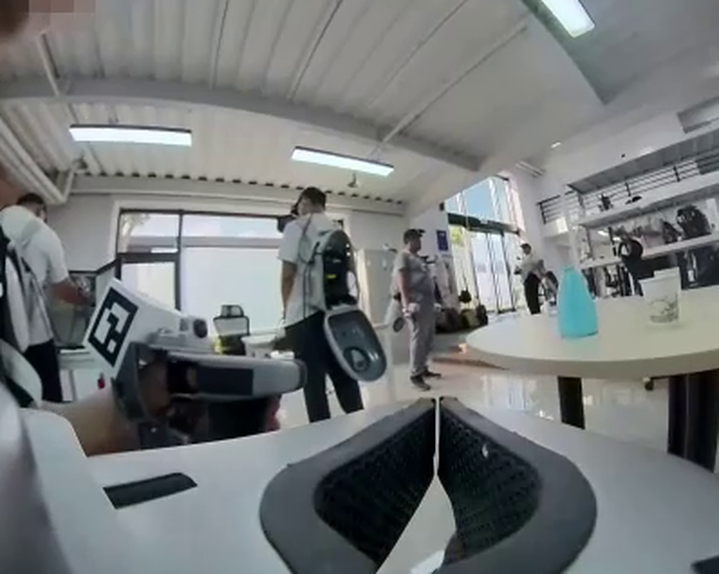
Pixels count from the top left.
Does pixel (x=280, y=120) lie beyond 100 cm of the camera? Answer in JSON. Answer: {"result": true}
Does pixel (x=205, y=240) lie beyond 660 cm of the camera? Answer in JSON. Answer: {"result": false}
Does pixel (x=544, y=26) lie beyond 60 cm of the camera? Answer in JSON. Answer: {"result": true}
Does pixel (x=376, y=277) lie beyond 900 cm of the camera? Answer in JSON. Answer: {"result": false}
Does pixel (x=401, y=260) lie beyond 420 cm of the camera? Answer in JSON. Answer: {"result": false}
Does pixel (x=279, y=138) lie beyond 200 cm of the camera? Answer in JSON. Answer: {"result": true}
